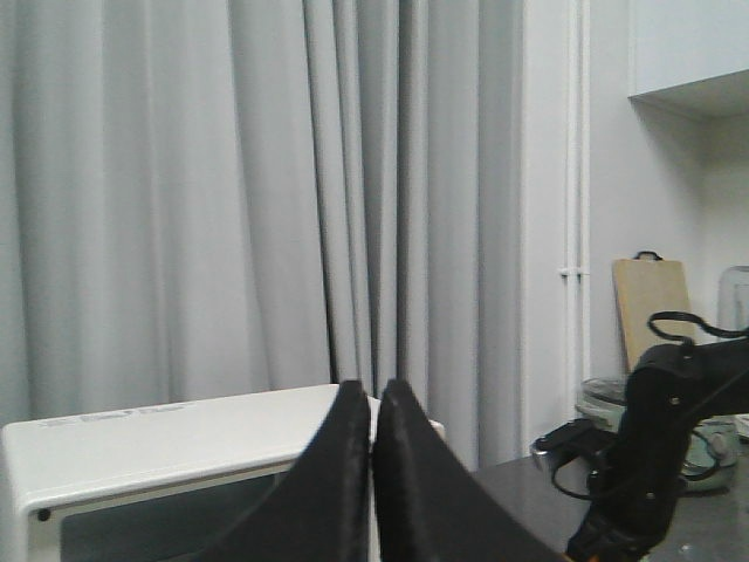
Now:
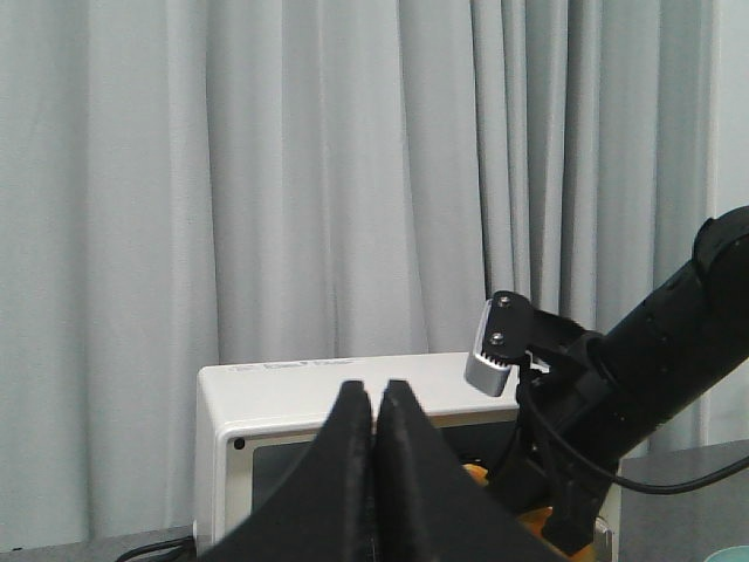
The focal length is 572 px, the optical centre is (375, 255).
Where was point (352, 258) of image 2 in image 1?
[187, 293]
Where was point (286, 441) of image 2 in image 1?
[100, 507]
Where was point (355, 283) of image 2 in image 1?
[190, 320]
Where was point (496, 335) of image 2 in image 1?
moved
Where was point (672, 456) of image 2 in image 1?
[498, 468]
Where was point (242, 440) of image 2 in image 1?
[48, 511]
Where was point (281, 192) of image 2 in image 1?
[104, 225]
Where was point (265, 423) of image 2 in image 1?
[74, 490]
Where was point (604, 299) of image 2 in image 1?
[436, 324]
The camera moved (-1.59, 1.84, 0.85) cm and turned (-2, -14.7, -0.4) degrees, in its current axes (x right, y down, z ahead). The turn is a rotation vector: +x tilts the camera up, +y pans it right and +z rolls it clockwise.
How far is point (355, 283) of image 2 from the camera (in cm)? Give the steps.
In image 1: (190, 320)
Lens distortion: small
With the camera's turn undone = (190, 320) rotated by (2, 14.7, 0.4) degrees = (343, 296)
Disparity in y = 296 - 283 = 13 px
Pixels from centre = 296 - 255 = 41 px
Depth = (focal length * move down - pixels from centre * move ahead) / disparity = (572 * 1.84 - 41 * 0.85) / 13 = (1052.48 - 34.85) / 13 = 1017.63 / 13 = 78.3 cm
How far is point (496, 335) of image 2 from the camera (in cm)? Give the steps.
In image 1: it moved, so can't triangulate
Depth ≈ 34.0 cm
